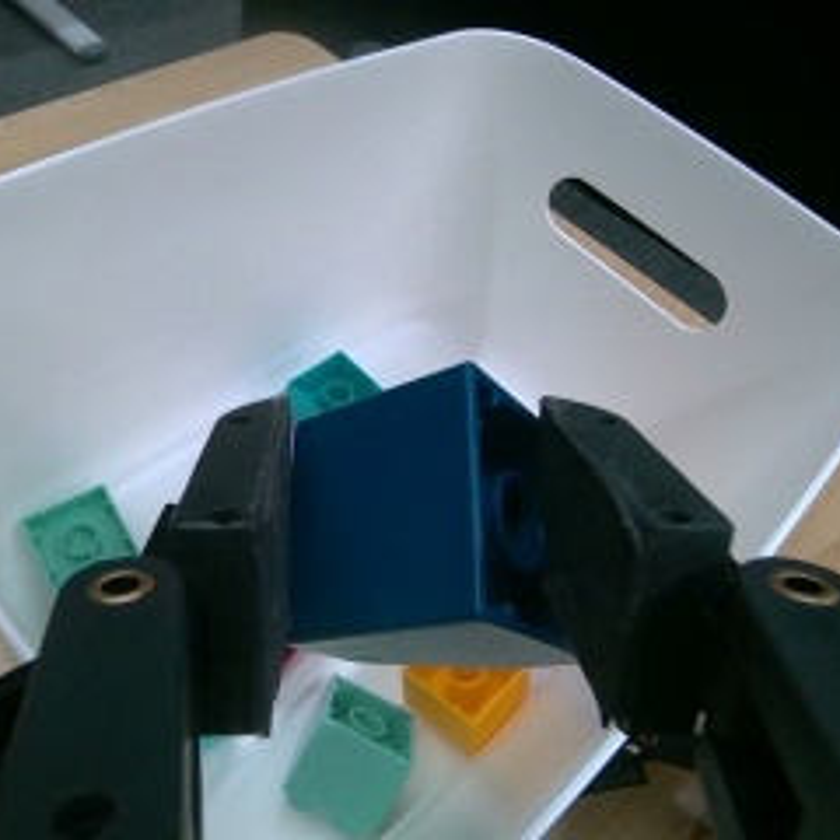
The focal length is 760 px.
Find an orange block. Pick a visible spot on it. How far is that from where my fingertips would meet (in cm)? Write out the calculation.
Where the fingertips would meet: at (404, 471), depth: about 11.4 cm
Orange block: at (467, 694), depth: about 24.7 cm
Forward = object depth - fingertip depth = 24.7 - 11.4 = 13.3 cm
Right of the fingertips: about 3.2 cm
Down from the fingertips: about 8.2 cm
Total distance = sqrt(forward^2 + right^2 + down^2) = sqrt(13.3^2 + 3.2^2 + 8.2^2) = 15.9 cm
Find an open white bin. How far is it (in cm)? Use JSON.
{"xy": [124, 246], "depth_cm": 22.6}
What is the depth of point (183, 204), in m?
0.232
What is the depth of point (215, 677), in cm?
7.7
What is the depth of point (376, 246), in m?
0.324
